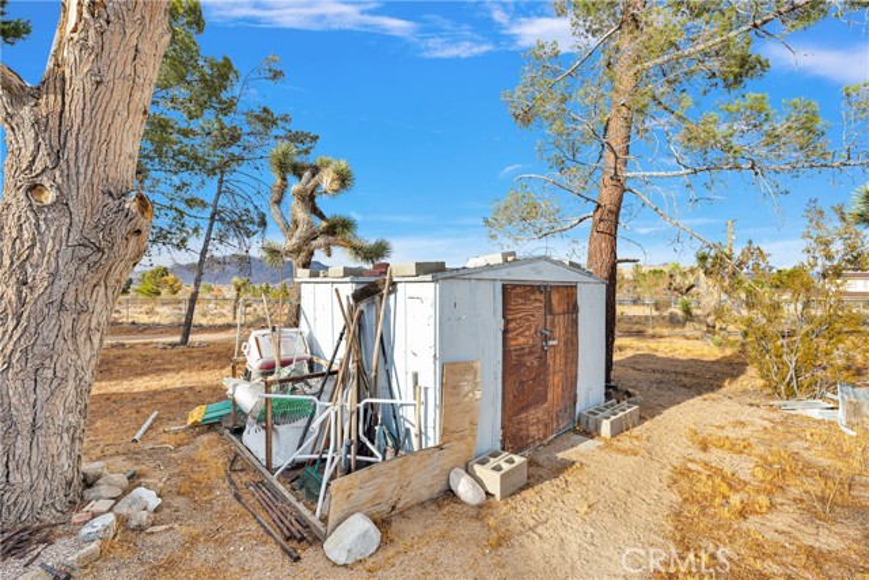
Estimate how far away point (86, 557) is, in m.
2.58
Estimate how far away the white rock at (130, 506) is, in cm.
317.0
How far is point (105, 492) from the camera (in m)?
3.31
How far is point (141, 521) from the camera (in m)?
3.00
